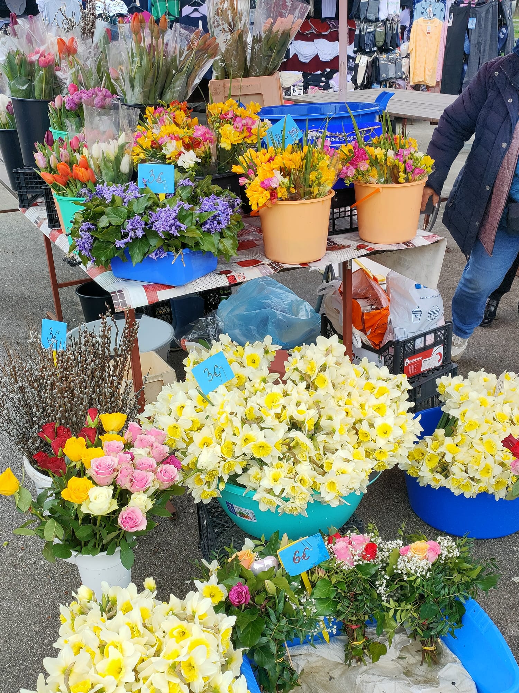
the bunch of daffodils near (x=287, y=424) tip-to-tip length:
0.73 meters
